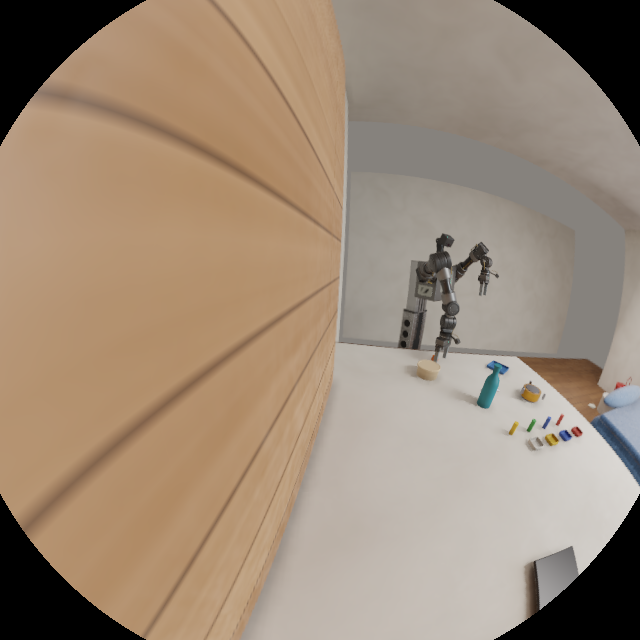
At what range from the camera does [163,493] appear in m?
0.066

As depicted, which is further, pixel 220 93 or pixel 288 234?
pixel 288 234

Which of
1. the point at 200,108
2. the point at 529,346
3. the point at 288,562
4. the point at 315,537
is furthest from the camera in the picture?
the point at 529,346

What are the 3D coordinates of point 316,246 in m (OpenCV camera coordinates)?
(-0.006, -0.125, 0.359)

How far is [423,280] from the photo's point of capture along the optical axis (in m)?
1.294

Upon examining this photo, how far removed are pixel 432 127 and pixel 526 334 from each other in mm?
3880

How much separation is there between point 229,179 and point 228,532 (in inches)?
10.74

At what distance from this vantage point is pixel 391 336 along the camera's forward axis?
343.6cm

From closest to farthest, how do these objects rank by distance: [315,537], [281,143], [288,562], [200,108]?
[200,108]
[281,143]
[288,562]
[315,537]

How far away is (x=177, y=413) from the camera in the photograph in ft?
0.286

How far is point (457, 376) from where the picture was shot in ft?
2.943

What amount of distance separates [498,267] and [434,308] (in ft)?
4.627

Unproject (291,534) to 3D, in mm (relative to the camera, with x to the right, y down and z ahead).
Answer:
(-56, 422, 282)

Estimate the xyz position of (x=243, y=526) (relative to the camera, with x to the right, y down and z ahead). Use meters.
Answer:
(-0.077, 0.208, 0.142)

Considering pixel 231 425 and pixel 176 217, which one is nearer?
pixel 176 217

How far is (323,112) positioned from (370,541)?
0.836 m

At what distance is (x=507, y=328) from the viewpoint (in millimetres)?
2941

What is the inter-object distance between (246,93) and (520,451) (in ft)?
3.121

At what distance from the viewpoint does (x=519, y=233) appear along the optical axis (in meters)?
2.463

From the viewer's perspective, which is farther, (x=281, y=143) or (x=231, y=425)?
(x=281, y=143)

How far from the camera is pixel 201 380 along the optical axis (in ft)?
0.354

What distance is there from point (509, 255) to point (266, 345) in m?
4.215

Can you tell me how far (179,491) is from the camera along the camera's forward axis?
7.7cm
